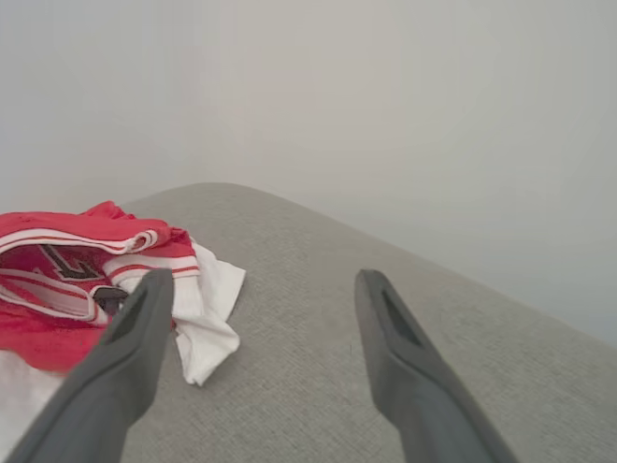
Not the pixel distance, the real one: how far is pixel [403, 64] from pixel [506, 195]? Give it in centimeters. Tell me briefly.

The straight-line distance between pixel [403, 64] and pixel [506, 195] is 19.0 centimeters.

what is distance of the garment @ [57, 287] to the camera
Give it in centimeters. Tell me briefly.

In this image, the depth of the garment @ [57, 287] is roughly 26.7 centimeters.

